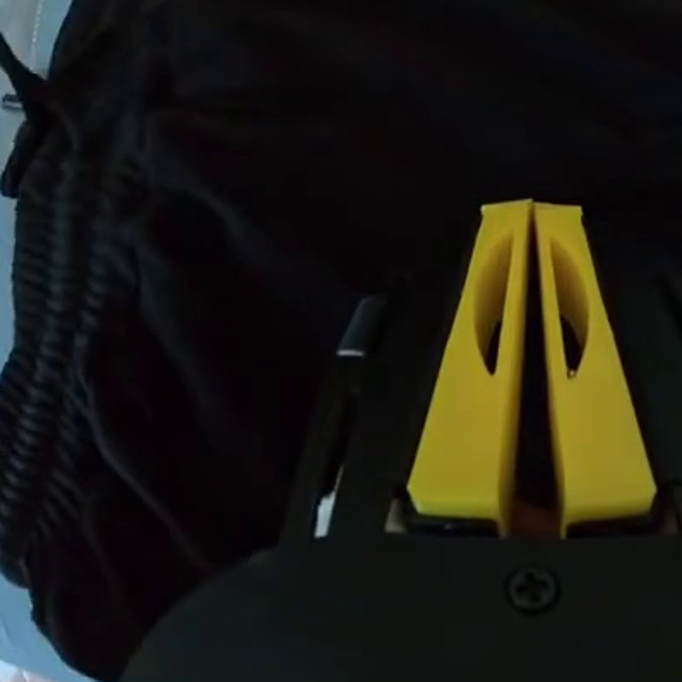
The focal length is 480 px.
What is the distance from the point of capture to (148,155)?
169 millimetres

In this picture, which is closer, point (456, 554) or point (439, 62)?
point (456, 554)

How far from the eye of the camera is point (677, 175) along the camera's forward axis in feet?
0.486

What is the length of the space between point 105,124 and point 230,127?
5.9 centimetres

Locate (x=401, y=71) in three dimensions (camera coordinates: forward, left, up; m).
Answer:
(0.161, -0.017, 0.099)

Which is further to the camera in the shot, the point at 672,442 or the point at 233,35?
the point at 233,35

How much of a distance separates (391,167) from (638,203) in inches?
3.76

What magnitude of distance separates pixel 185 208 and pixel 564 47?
0.160m

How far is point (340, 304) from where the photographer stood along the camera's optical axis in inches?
6.21

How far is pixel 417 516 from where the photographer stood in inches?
2.81

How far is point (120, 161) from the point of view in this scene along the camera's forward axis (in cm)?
17.3

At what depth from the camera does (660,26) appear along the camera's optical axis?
0.151 metres

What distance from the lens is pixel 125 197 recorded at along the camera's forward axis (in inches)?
6.70

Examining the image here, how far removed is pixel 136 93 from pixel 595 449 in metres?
0.197

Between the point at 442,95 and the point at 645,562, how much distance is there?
0.538ft

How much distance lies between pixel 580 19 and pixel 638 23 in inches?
1.24

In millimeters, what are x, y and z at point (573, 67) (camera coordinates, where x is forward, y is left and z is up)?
(156, -88, 110)

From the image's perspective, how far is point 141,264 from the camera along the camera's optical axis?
166mm

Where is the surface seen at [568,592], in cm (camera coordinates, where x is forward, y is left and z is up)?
(5.0, -2.3, -3.1)

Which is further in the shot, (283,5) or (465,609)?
(283,5)

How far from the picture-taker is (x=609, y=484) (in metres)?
0.061
